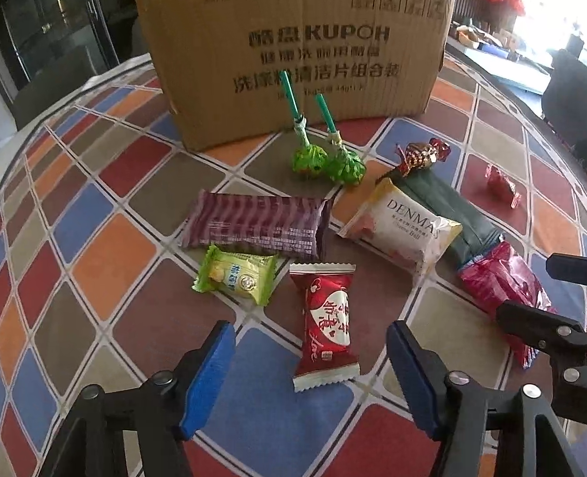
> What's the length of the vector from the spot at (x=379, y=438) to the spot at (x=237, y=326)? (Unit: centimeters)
9.7 centimeters
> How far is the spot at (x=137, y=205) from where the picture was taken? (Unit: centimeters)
19.4 centimeters
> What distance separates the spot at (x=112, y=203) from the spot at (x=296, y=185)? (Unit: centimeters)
16.1 centimeters
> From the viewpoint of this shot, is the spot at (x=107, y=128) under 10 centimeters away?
no
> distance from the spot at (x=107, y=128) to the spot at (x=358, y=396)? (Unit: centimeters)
39.4 centimeters
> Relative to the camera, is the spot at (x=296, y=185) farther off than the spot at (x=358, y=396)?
yes
